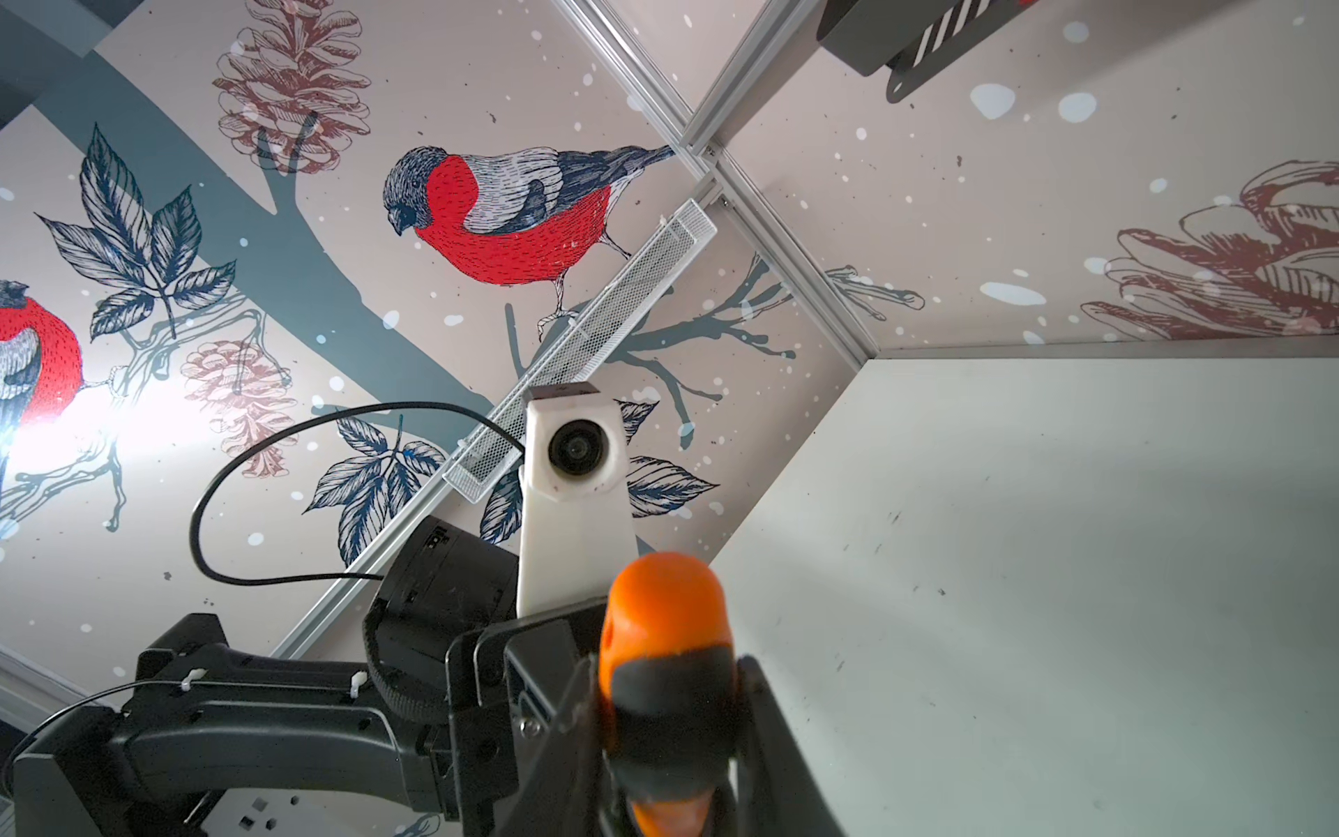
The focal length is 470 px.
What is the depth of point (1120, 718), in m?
0.273
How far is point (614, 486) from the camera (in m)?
0.172
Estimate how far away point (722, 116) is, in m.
0.586
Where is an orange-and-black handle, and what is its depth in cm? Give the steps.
Pixel: (667, 643)
Edge pixels: (601, 695), (734, 695)
Apparent size = 734 - 601 = 133 px
Real size: about 2.2 cm
Distance from the camera = focal length * real size / apparent size = 470 * 2.2 / 133 = 7.8 cm
